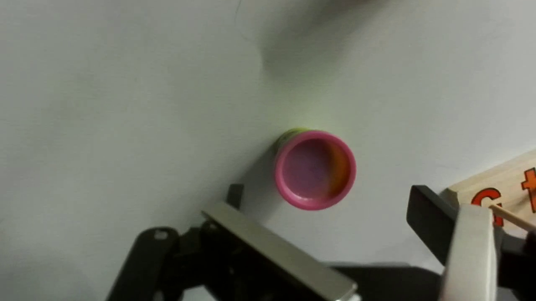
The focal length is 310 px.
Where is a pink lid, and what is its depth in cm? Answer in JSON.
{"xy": [315, 161], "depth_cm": 18.7}
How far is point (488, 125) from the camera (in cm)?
24.0
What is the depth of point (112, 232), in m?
0.236
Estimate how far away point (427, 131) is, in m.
0.237
